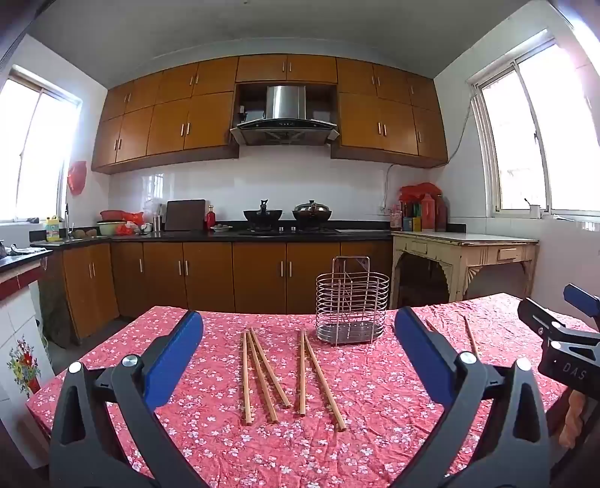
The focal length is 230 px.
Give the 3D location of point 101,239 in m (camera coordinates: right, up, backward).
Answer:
(-1.603, 0.039, -1.362)

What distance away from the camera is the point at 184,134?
161.7 cm

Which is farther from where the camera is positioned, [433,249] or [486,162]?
[486,162]

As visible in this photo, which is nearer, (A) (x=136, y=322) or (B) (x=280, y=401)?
(B) (x=280, y=401)

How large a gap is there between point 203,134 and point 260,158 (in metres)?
0.595

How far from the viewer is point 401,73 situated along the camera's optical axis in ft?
5.519

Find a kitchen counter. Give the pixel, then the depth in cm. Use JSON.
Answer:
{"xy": [256, 237], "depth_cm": 154.1}

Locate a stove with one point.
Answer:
(287, 231)

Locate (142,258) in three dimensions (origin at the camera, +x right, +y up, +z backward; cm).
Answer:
(-121.4, -10.8, -149.4)

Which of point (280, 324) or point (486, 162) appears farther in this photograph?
point (486, 162)

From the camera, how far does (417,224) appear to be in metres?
1.944

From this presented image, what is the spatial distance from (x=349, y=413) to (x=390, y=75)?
248.8cm

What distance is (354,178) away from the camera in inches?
83.35

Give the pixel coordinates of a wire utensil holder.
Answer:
(351, 305)

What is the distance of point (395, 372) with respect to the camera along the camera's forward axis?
316 mm

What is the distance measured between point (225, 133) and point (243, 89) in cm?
53.1

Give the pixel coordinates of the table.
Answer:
(210,443)

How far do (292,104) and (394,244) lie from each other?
1.405m

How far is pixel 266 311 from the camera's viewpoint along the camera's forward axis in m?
1.606

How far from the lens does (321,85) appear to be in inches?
66.69

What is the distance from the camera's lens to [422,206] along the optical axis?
1843mm
